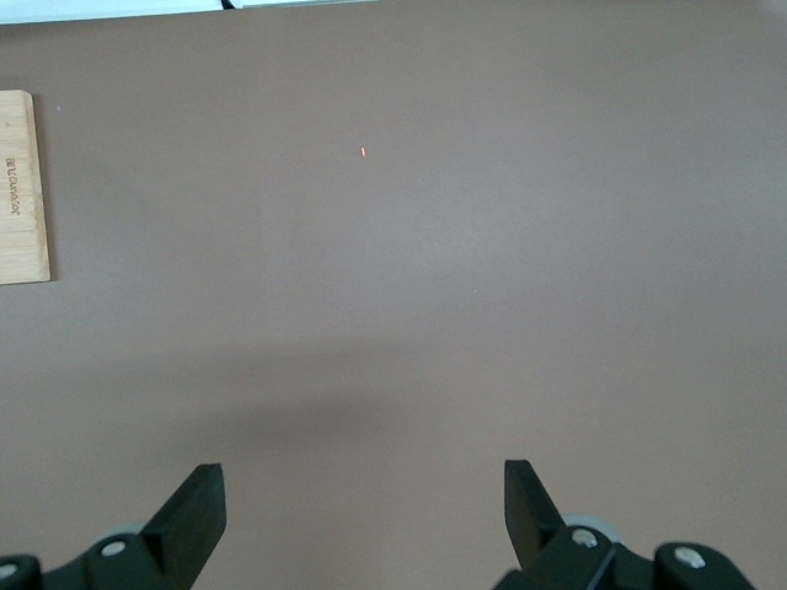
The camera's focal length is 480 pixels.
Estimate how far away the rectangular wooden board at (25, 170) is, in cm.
60.1
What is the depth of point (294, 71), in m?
0.606
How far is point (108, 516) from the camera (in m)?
0.616
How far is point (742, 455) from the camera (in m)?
0.628
